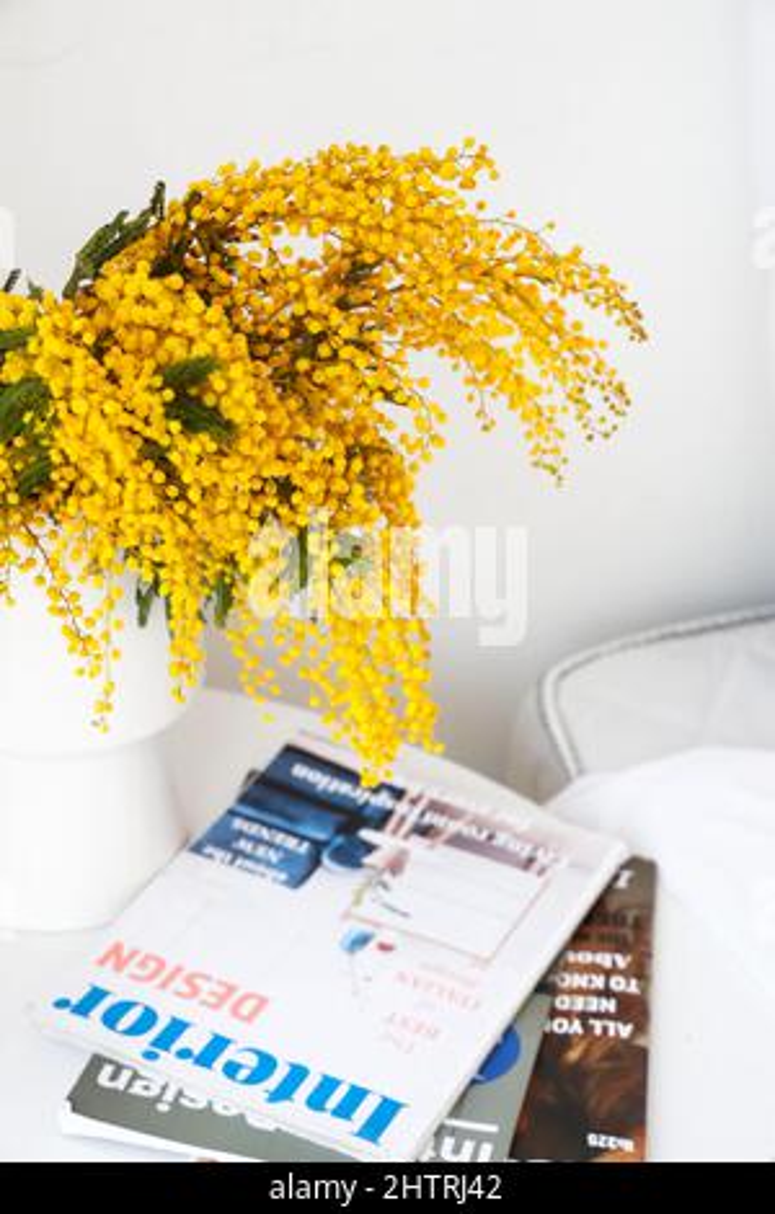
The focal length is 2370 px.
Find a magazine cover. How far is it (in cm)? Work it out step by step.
Pixel: (337, 951)
Edge pixels: (47, 1029), (621, 858)
Size in the image = sqrt((621 - 47)**2 + (1029 - 858)**2) = 599 px
Physical size ~ 33.0 cm
Depth = focal length * physical size / size in the image = 2370 * 33.0 / 599 = 130.6 cm
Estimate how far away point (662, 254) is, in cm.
162.6
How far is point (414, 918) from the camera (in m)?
1.337
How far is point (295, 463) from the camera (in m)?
1.170
